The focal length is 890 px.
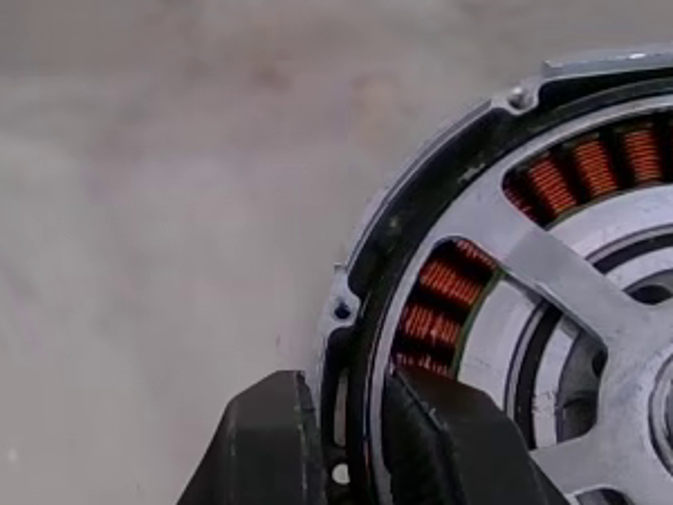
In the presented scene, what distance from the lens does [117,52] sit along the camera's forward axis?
16.7 centimetres

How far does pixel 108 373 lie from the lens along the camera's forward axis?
0.496 ft

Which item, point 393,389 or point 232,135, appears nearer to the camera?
point 393,389

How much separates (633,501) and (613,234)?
0.03 m

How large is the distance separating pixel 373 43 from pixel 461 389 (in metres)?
0.09

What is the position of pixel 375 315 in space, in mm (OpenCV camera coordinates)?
(4, 7, 102)

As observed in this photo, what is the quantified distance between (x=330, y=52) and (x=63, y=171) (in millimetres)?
54

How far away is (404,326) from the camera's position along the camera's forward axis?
0.10 m

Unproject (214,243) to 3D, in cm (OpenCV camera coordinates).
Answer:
(-2.1, -0.1, 15.4)

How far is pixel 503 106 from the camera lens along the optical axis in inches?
4.19

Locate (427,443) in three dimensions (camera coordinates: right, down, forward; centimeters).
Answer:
(0.8, 1.7, 7.7)

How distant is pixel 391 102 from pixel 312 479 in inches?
3.71

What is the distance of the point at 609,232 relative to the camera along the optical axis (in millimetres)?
104

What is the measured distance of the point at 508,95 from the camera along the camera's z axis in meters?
0.11

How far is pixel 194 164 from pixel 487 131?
6.6cm

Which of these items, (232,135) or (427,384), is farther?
(232,135)

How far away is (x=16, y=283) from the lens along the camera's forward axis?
16.0cm

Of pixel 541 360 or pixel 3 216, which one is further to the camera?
pixel 3 216

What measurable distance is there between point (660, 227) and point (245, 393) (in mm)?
51

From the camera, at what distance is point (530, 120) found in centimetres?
10.8

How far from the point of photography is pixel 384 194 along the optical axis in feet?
0.35
